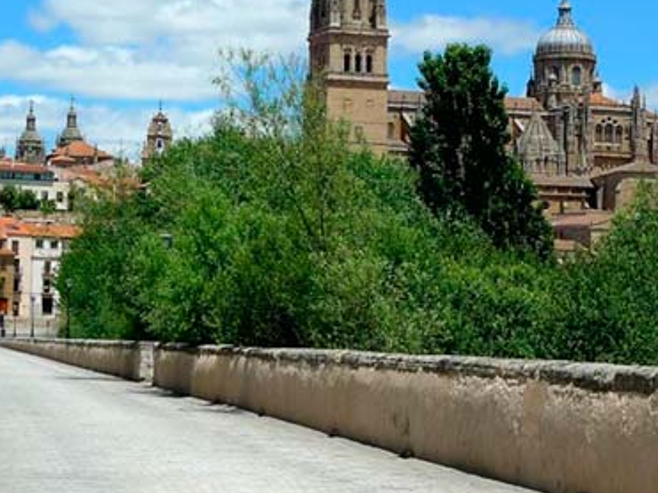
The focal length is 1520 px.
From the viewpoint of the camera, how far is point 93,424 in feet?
75.1

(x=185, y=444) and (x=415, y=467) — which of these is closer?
(x=415, y=467)

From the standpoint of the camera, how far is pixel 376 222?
29.7 m

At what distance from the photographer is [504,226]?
67.4 m

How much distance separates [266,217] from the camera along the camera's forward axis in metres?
31.1

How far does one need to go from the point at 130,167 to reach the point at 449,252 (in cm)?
3785

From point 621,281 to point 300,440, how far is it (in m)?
6.32

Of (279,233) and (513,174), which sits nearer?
(279,233)

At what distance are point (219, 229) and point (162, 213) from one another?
2518cm

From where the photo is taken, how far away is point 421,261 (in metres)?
28.4

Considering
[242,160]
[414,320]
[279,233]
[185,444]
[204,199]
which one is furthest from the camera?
[242,160]

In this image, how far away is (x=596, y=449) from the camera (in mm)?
12048

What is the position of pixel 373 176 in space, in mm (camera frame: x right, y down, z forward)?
(1968, -3113, 67408)

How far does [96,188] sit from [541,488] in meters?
59.2

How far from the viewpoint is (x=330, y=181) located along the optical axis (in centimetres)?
2974

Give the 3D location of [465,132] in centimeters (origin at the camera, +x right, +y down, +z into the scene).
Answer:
(619, -519, 6892)

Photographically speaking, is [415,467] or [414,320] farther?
[414,320]

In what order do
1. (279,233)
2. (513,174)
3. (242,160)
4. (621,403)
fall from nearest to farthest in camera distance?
(621,403)
(279,233)
(242,160)
(513,174)

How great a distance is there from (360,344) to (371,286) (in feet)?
3.47

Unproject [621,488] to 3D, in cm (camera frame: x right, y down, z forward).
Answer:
(222, 184, 1163)

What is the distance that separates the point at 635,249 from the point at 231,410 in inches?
297

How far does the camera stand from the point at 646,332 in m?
21.4

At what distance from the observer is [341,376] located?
64.5ft
